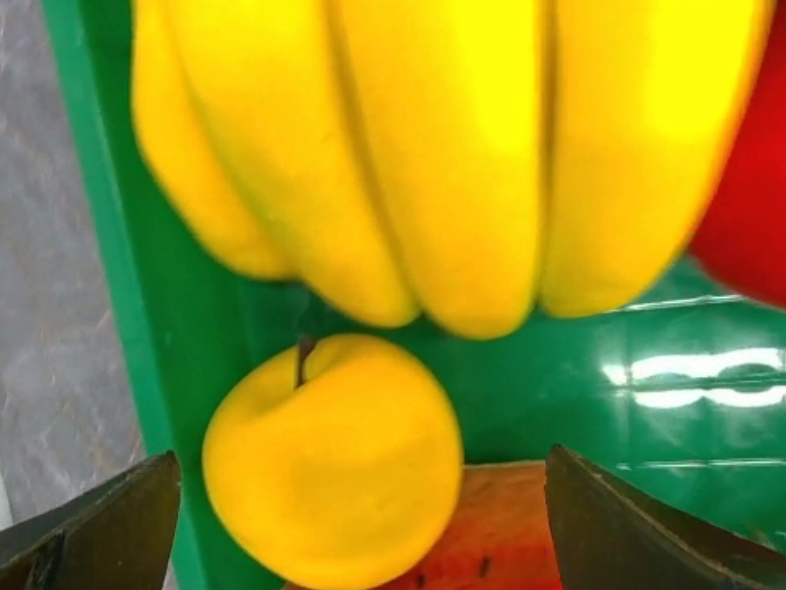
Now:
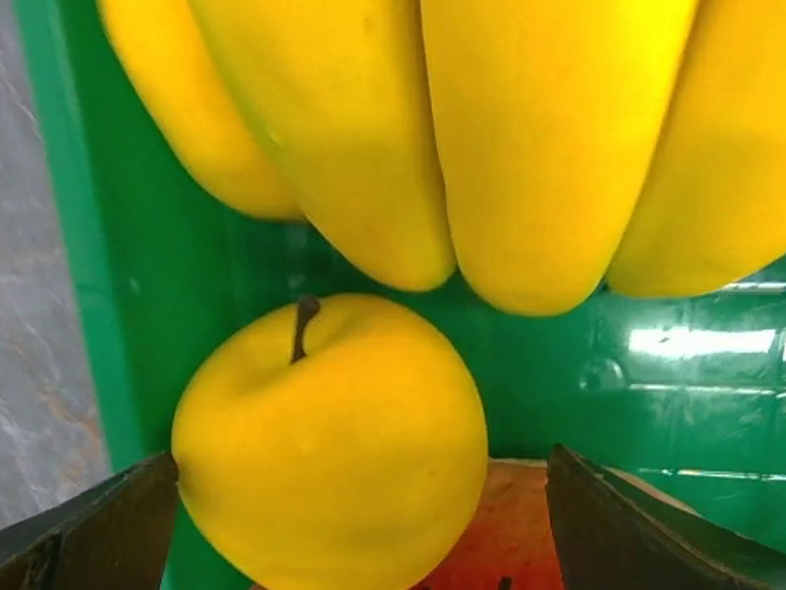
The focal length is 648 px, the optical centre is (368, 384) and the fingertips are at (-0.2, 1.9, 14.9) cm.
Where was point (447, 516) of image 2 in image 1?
[432, 508]
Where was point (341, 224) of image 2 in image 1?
[326, 280]
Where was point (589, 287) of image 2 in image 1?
[520, 308]
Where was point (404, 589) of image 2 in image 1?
[401, 573]
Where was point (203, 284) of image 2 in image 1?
[222, 338]
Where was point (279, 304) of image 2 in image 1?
[285, 347]
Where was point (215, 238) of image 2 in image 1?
[230, 304]
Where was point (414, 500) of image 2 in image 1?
[402, 496]
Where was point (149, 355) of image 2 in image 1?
[182, 395]
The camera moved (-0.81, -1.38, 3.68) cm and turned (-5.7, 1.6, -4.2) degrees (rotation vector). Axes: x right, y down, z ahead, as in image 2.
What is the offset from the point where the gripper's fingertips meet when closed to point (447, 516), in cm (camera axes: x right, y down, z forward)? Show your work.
Match in image 1: (432, 508)
Lens distortion: small
Corrected for the turn = (432, 508) rotated by (5.7, -1.6, 4.2) degrees = (406, 446)
Shift in y = 446 - 516 = -70 px
Pixels from centre = 446 - 384 = 62 px
Depth = (focal length * move down - pixels from centre * move ahead) / shift = (648 * (-1.38) - 62 * 3.68) / (-70) = (-894.24 - 228.16) / (-70) = -1122.4 / (-70) = 16.0 cm
Right of the camera = (x - centre x) * depth / focal length = (447 - 368) * 16.0 / 648 = 2.0 cm
Down from the camera = (y - centre y) * depth / focal length = (516 - 384) * 16.0 / 648 = 3.3 cm
Offset = (right, down, depth) - fingertips = (2.0, 3.3, 16.0) - (-0.2, 1.9, 14.9) = (2.2, 1.4, 1.1) cm
Would the fingertips close on that exact spot? maybe
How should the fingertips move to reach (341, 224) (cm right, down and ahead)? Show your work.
Match in image 1: (326, 280)
Lens distortion: small
Corrected for the turn = (326, 280) rotated by (5.7, -1.6, 4.2) degrees = (317, 209)
Shift in x = 317 - 341 = -24 px
Pixels from centre = 317 - 368 = -51 px
Depth = (focal length * move right - pixels from centre * move ahead) / shift = (648 * (-0.81) - (-51) * 3.68) / (-24) = (-524.88 - (-187.68)) / (-24) = -337.2 / (-24) = 14.0 cm
Right of the camera = (x - centre x) * depth / focal length = (341 - 368) * 14.0 / 648 = -0.6 cm
Down from the camera = (y - centre y) * depth / focal length = (224 - 384) * 14.0 / 648 = -3.5 cm
Offset = (right, down, depth) - fingertips = (-0.6, -3.5, 14.0) - (-0.2, 1.9, 14.9) = (-0.4, -5.4, -0.9) cm
Would the fingertips close on that exact spot? no
